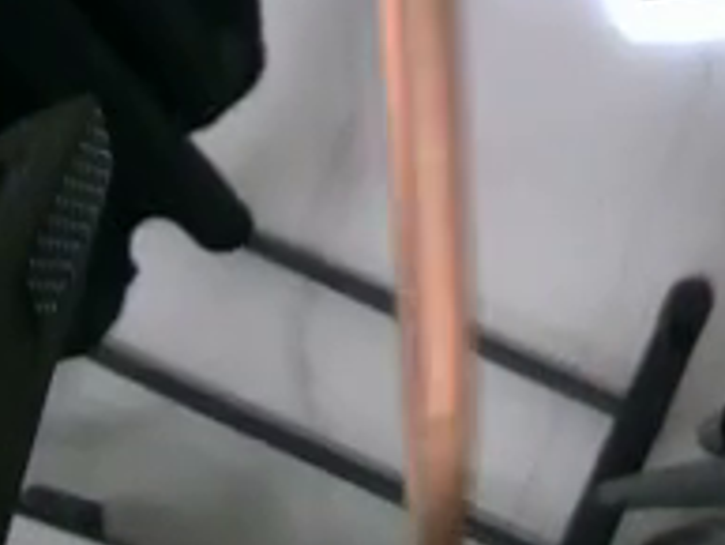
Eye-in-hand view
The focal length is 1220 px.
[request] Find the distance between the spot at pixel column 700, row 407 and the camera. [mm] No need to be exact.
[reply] 1040
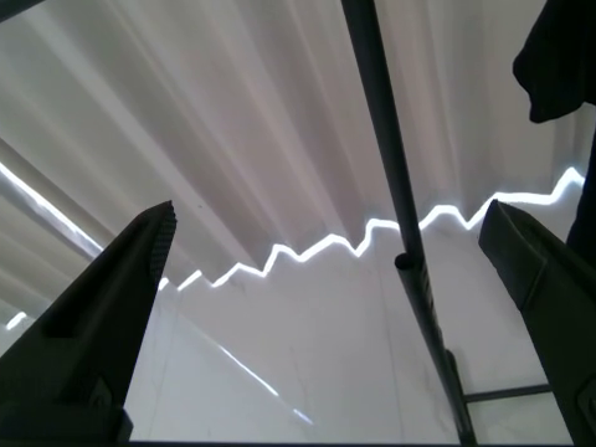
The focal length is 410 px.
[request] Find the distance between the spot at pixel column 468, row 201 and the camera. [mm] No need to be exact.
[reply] 1171
